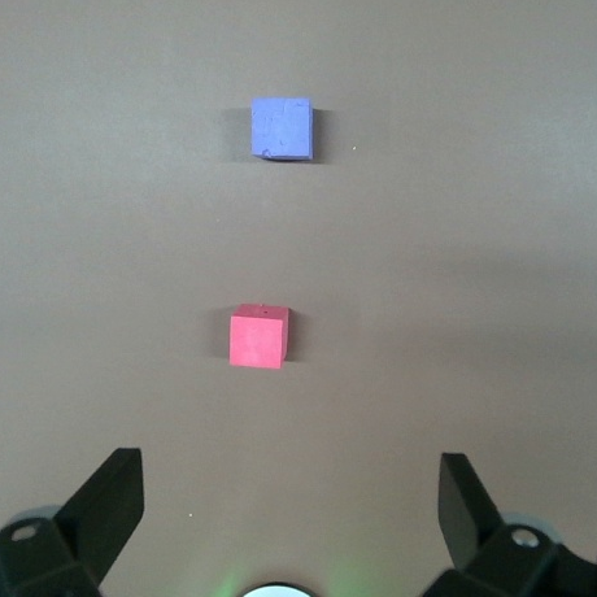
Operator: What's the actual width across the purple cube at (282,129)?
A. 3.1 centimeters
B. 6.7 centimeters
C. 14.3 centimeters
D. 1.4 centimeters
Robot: B
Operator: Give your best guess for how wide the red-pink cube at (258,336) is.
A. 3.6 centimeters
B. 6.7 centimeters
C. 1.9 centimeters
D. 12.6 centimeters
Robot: B
